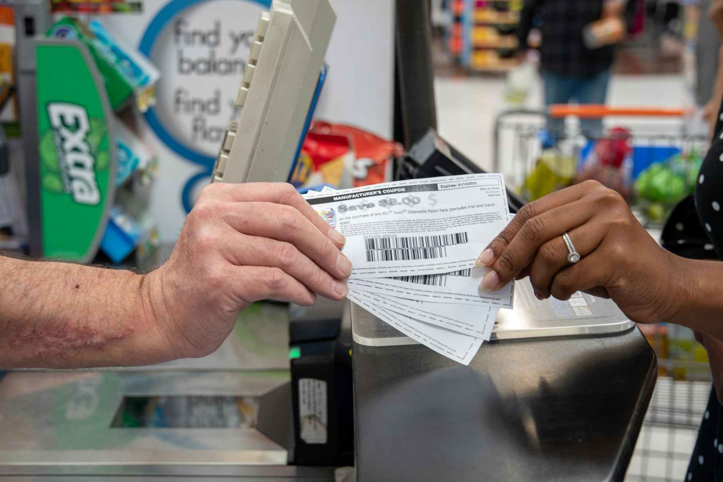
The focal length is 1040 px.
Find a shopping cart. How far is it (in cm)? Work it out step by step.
Position in the image: (601, 152)
Edge pixels: (494, 145), (701, 158)
Apparent size = √((701 − 494)² + (158 − 145)²) = 207 px
True size ≈ 65.0 cm
Depth = focal length × true size / apparent size = 1040 × 65.0 / 207 = 326.6 cm
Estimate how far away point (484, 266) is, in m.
1.64
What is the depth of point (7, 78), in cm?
266.0
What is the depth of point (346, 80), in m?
2.75
